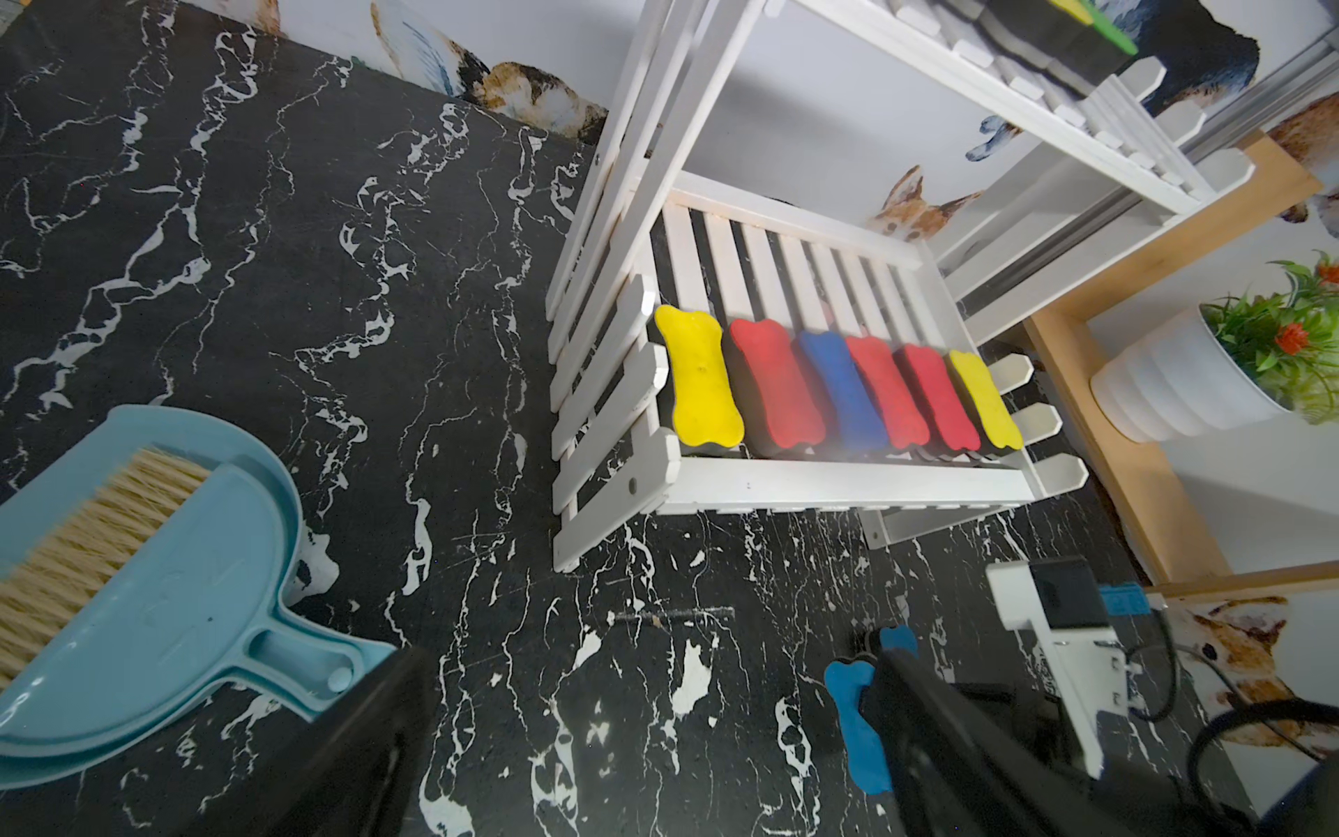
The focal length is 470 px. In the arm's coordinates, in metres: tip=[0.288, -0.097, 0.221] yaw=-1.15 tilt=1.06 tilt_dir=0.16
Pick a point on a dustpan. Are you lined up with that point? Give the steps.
Dustpan: pixel (188, 623)
Spot straight below the gripper: (496, 693)
Gap right in the image ≈ -0.141 m
Gap up in the image ≈ 0.025 m
Image right, in the arm's axes = (cos(yaw), sin(yaw)) = (cos(-1.15), sin(-1.15)) = (0.408, -0.913)
Image up, in the arm's axes = (-sin(yaw), cos(yaw)) = (0.913, 0.408)
Move = gap right × image right + gap up × image up = -0.141 × (0.408, -0.913) + 0.025 × (0.913, 0.408) = (-0.035, 0.139) m
Goal = tip + move = (0.288, -0.097) + (-0.035, 0.139) = (0.253, 0.042) m
Length of the move = √((-0.035)² + 0.139²) = 0.143 m
Lined up (within 0.02 m)? 0.143 ≥ 0.02, so no
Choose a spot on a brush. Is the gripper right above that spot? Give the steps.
Brush: pixel (155, 469)
Spot straight below the gripper: (496, 693)
Gap right in the image ≈ -0.184 m
Gap up in the image ≈ 0.091 m
Image right, in the arm's axes = (cos(yaw), sin(yaw)) = (cos(-1.15), sin(-1.15)) = (0.408, -0.913)
Image up, in the arm's axes = (-sin(yaw), cos(yaw)) = (0.913, 0.408)
Move = gap right × image right + gap up × image up = -0.184 × (0.408, -0.913) + 0.091 × (0.913, 0.408) = (0.008, 0.205) m
Goal = tip + move = (0.288, -0.097) + (0.008, 0.205) = (0.296, 0.108) m
Length of the move = √(0.008² + 0.205²) = 0.205 m
Lined up (within 0.02 m)? 0.205 ≥ 0.02, so no
